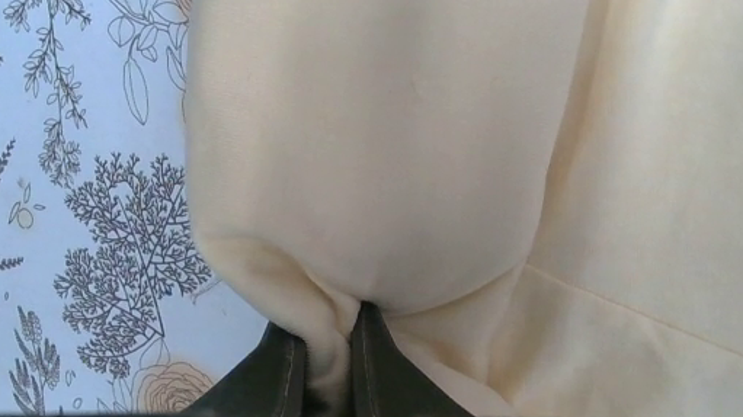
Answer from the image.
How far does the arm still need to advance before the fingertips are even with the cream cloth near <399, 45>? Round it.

Approximately 0.03 meters

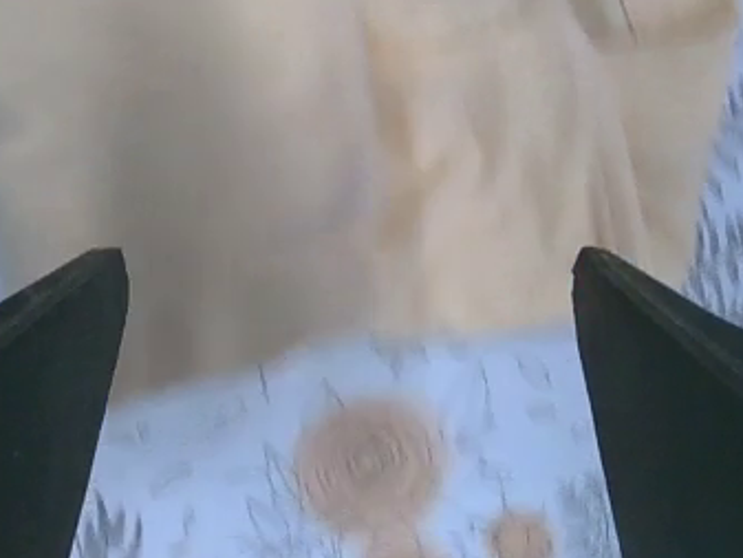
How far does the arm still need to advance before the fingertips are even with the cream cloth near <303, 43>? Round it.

Approximately 0.10 meters

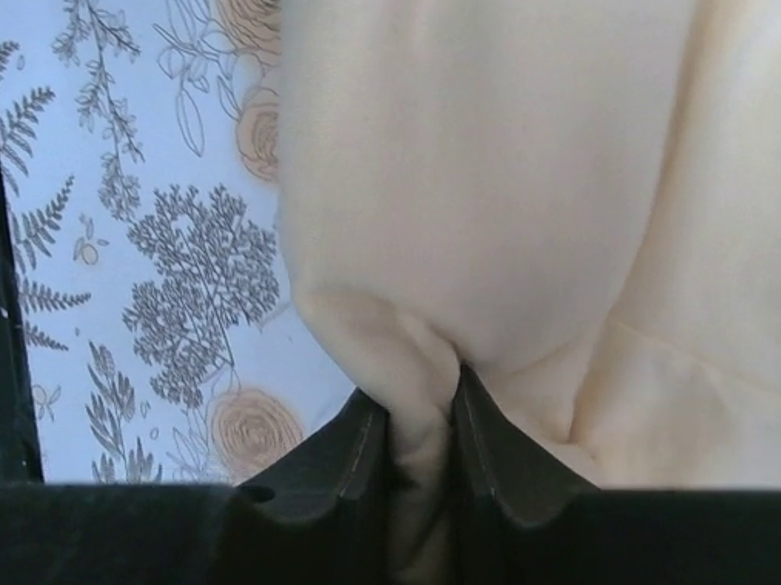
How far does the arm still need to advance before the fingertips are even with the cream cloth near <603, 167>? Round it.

Approximately 0.03 meters

